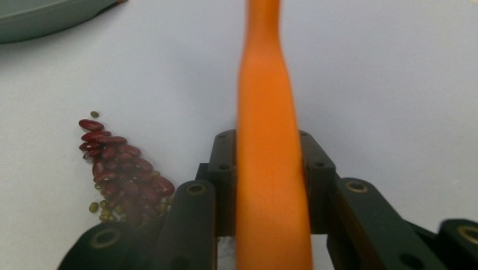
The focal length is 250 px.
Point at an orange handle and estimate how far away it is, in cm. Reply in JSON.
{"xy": [273, 231], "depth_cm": 7.0}
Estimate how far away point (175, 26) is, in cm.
20.8
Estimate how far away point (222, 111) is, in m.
0.17
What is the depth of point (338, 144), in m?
0.16
